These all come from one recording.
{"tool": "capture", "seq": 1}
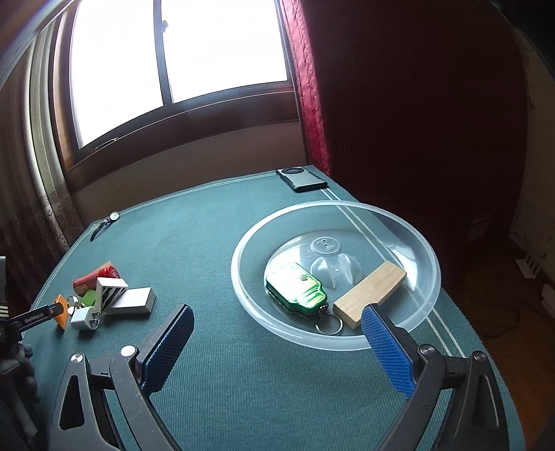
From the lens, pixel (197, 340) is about 18.4 cm away.
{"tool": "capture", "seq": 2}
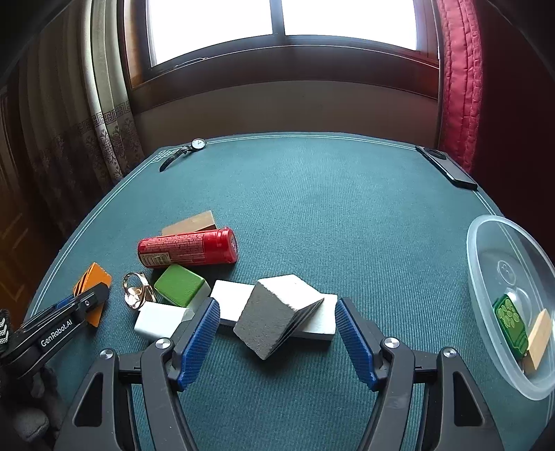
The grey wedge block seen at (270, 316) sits 11.1 cm from the camera.
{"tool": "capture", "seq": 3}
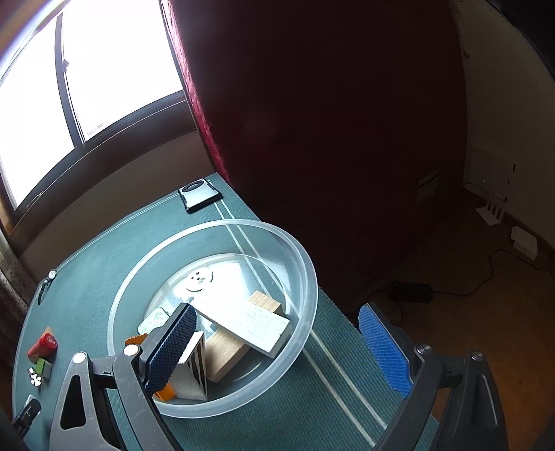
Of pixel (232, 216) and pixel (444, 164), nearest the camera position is pixel (232, 216).
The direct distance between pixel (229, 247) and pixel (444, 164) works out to 124.1 cm.
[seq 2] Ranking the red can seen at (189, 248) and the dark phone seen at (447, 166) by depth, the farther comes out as the dark phone.
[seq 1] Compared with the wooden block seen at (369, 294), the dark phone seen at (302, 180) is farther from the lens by 27.5 cm.
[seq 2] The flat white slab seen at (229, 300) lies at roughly 14.3 cm from the camera.
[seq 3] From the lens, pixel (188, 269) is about 25.9 cm away.
